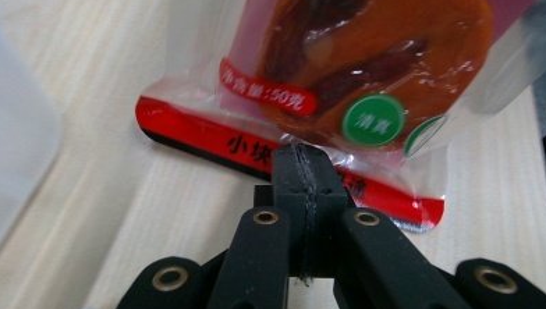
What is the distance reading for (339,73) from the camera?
0.287 feet

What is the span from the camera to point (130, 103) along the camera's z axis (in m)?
0.118

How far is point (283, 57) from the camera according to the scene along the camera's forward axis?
0.090 m

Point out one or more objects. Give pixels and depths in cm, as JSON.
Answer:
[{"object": "plastic container", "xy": [10, 135], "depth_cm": 7.8}, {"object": "red snack packet", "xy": [364, 73], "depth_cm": 8.6}]

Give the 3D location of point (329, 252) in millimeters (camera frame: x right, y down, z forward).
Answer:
(14, 24, 74)

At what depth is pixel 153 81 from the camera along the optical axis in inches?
4.83

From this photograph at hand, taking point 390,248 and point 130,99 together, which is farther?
point 130,99

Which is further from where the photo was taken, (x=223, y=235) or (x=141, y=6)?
(x=141, y=6)

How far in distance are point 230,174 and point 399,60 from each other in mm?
67

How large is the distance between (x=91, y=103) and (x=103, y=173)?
0.097 feet

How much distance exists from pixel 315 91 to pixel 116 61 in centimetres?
8.6

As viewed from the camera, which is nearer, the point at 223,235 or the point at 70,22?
the point at 223,235

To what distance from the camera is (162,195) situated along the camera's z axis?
106 millimetres

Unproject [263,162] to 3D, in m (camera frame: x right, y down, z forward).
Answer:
(-0.003, 0.003, 0.107)

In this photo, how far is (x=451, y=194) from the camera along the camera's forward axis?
122mm

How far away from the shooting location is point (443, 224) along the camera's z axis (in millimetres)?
116

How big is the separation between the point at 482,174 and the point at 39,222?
6.60 inches

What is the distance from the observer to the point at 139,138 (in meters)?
0.113
